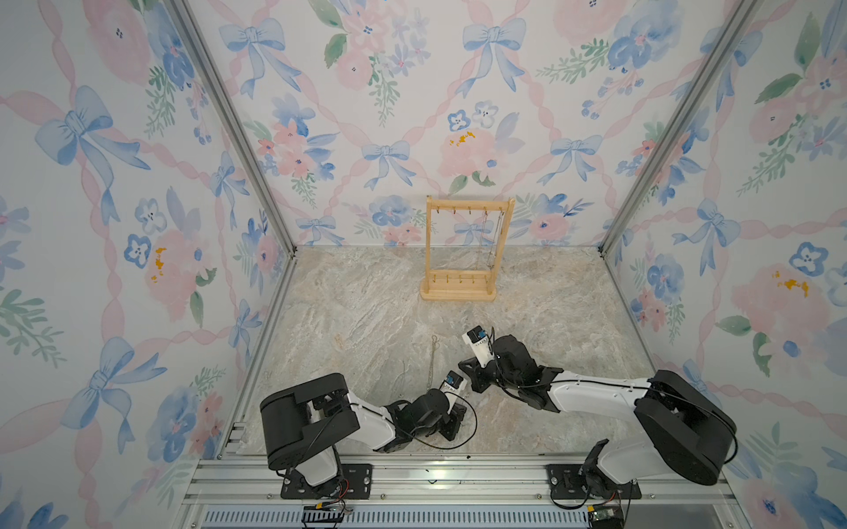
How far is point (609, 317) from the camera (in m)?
1.048
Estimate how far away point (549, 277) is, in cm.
114.8
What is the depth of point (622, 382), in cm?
53.2
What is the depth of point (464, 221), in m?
1.181
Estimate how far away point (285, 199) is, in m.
1.111
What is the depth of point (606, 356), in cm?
96.2
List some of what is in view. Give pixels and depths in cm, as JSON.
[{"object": "wooden jewelry display stand", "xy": [439, 284], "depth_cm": 111.3}, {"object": "silver cross pendant necklace", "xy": [483, 230], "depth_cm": 124.3}]
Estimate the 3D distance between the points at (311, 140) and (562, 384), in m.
0.905
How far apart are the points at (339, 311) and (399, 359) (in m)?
0.265
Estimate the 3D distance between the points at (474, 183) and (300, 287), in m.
0.678
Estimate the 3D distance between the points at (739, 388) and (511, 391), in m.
0.496
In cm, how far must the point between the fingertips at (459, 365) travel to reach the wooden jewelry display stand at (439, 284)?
32.3
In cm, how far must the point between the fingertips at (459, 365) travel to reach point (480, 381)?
10.7
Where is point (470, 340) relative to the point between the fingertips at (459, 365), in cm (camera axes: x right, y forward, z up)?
2.1, -8.3, 8.3
